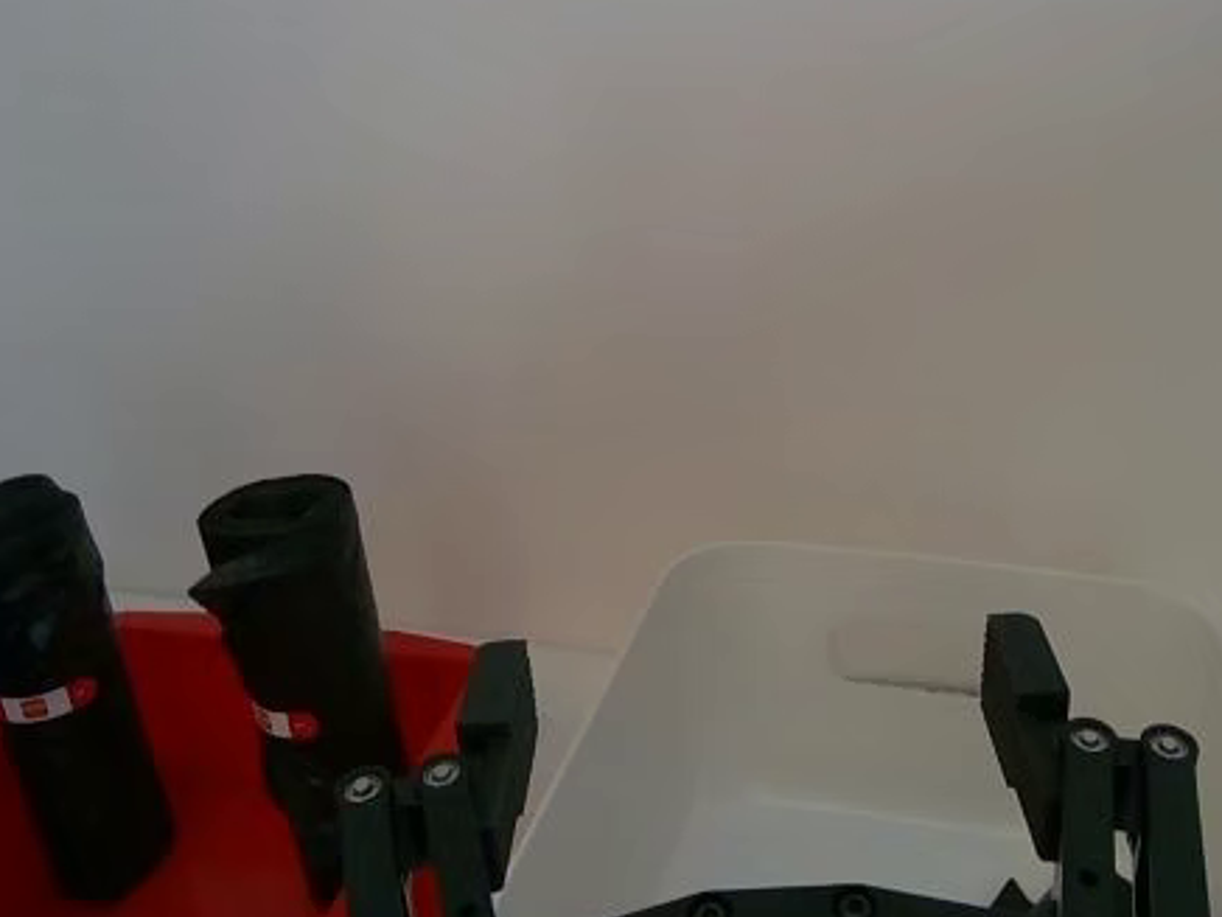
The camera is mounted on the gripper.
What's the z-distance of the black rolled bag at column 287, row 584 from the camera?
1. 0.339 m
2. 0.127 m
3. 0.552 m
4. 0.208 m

1

